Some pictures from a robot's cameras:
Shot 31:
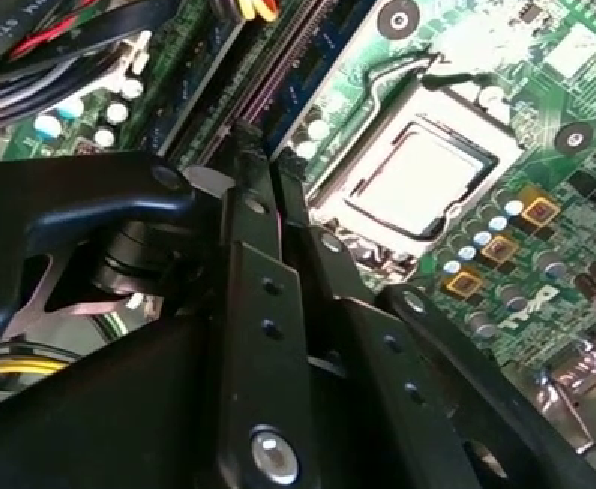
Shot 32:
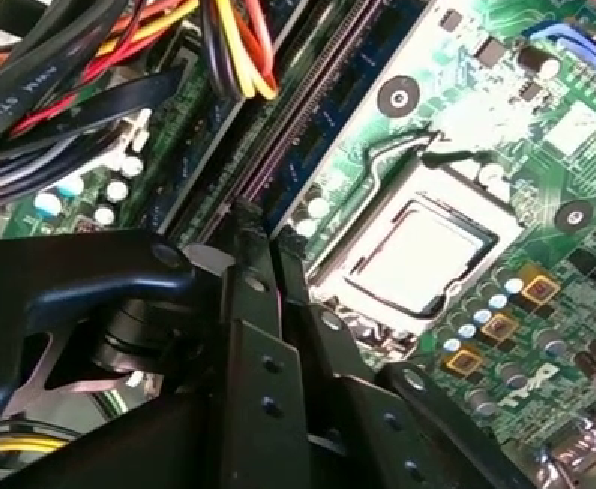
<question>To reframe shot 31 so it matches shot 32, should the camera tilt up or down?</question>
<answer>up</answer>
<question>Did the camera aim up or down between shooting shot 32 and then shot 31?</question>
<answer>down</answer>
